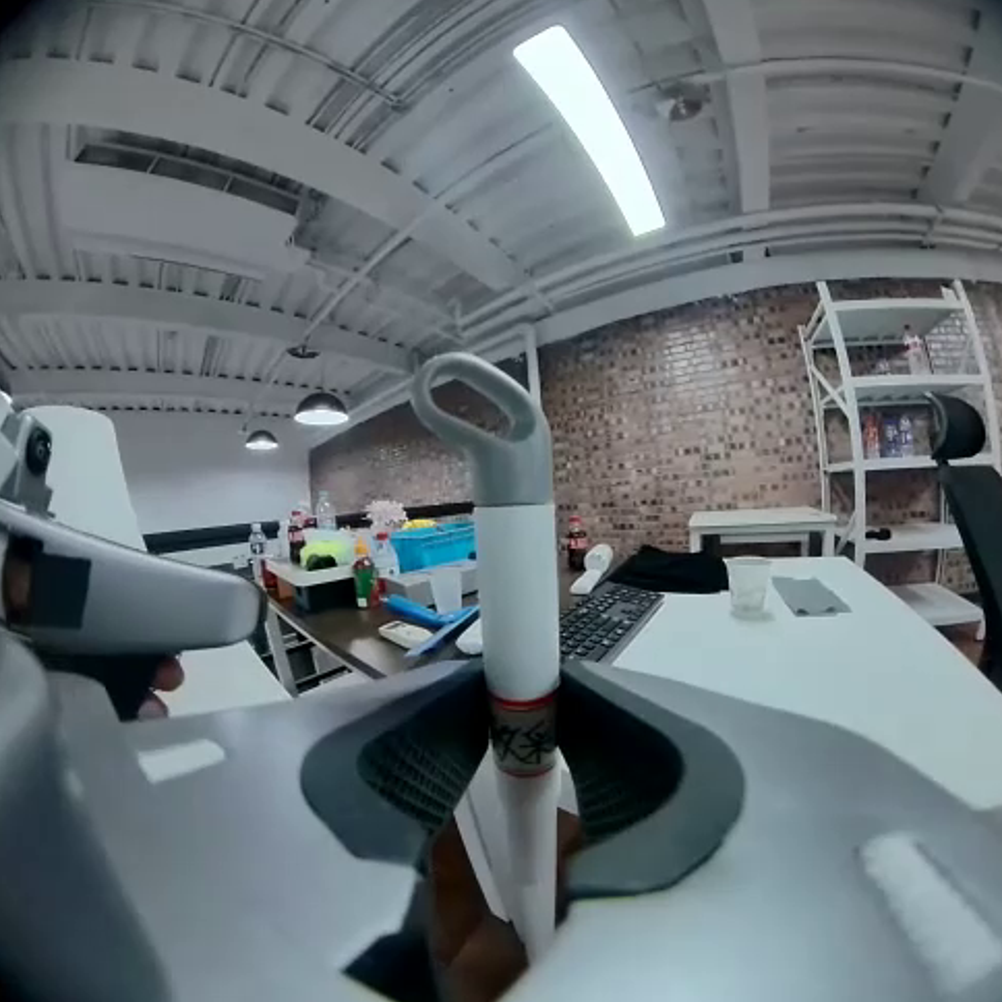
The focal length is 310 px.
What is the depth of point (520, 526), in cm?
8.2
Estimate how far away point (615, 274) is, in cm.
191.7
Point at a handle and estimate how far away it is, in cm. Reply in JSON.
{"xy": [510, 466], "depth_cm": 8.1}
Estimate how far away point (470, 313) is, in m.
2.40
